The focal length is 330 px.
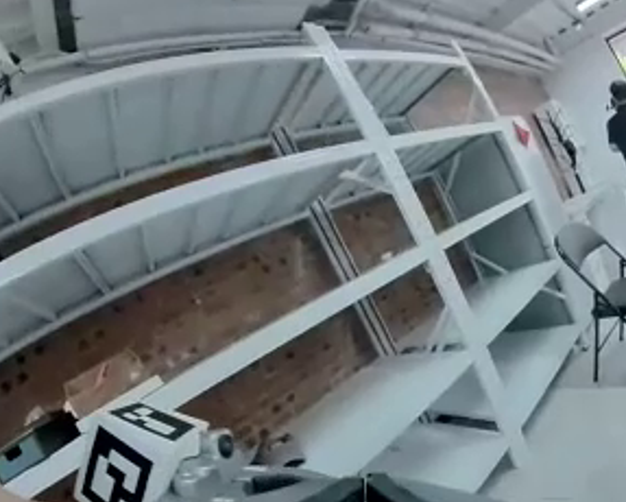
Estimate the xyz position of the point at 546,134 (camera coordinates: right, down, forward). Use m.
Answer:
(2.647, -1.483, 3.266)

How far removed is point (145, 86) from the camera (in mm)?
957

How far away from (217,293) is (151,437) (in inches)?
49.99

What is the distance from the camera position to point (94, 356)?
1.127m

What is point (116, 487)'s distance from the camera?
0.505ft

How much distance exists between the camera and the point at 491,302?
4.811 feet

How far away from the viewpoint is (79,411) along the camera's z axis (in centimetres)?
61.2

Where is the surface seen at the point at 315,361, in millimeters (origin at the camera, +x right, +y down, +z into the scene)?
(2, 513, 1487)

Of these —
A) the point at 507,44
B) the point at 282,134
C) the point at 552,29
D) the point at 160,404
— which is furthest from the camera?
the point at 552,29

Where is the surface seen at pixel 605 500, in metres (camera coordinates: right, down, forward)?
(0.932, 0.781, 0.611)

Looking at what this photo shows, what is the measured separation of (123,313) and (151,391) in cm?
66.5

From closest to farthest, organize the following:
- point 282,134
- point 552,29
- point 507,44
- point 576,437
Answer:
1. point 576,437
2. point 282,134
3. point 507,44
4. point 552,29

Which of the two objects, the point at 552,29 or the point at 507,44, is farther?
the point at 552,29

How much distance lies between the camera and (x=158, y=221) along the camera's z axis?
0.907m

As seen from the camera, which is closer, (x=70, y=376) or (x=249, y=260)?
(x=70, y=376)

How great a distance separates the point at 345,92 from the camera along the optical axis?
1177 millimetres

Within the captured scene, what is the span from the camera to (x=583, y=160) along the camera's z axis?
122.01 inches

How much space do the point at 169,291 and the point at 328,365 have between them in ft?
2.578

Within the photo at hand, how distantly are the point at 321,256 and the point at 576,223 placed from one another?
134.4 cm

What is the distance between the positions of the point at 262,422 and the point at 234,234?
2.670 ft

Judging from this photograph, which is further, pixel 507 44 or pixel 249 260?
pixel 507 44

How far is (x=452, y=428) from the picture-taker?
128.9 cm

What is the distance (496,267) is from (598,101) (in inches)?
151.92
